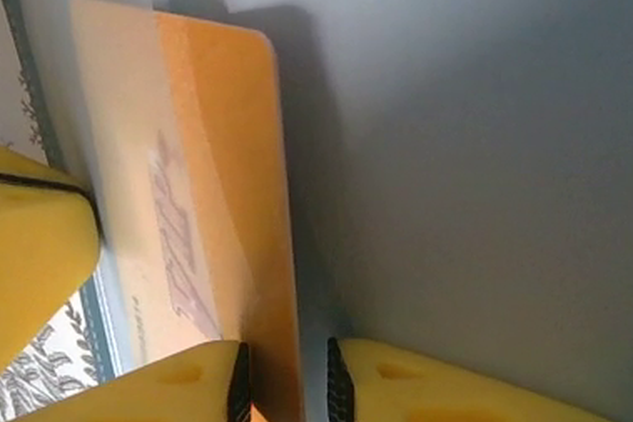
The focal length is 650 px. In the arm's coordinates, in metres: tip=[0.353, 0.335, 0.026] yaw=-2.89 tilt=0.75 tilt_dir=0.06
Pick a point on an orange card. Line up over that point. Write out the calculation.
Orange card: pixel (229, 154)
Where the gripper would land: (292, 366)
Error right in the picture ≈ -0.013 m
Error up in the picture ≈ 0.030 m
Picture right, in the arm's axes = (cos(yaw), sin(yaw)) = (cos(-2.89), sin(-2.89)) = (-0.969, -0.249)
Picture up, in the arm's axes = (-sin(yaw), cos(yaw)) = (0.249, -0.969)
Move = error right * picture right + error up * picture up = -0.013 * (-0.969, -0.249) + 0.030 * (0.249, -0.969) = (0.020, -0.026) m
Target = tip + move = (0.353, 0.335) + (0.020, -0.026) = (0.373, 0.309) m
Distance to move = sqrt(0.020^2 + (-0.026)^2) = 0.033 m
Lined up already (within 0.02 m)? 0.033 >= 0.02, so no
